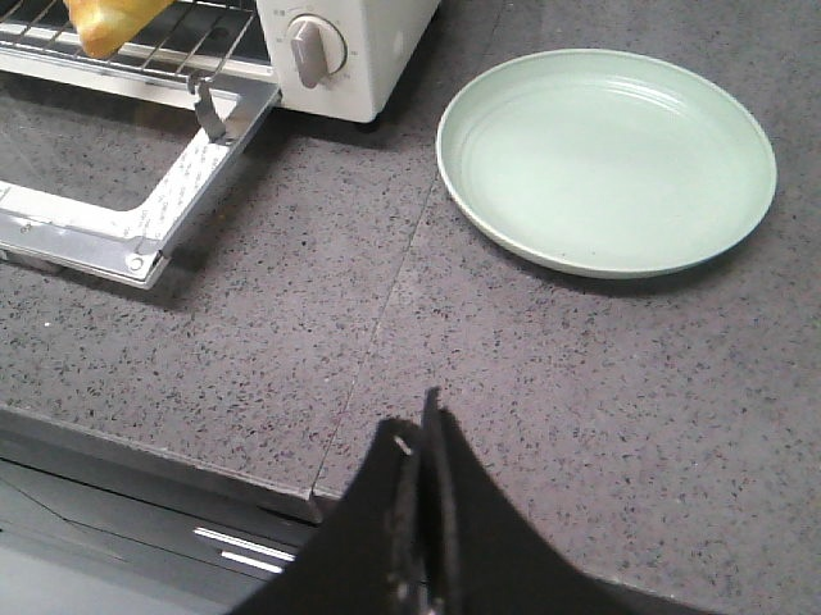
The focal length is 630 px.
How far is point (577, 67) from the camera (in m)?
0.441
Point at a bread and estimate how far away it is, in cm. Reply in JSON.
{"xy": [107, 24], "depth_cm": 36.3}
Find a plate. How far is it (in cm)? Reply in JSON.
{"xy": [603, 163], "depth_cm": 40.5}
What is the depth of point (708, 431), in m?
0.300
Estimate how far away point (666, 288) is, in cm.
35.0
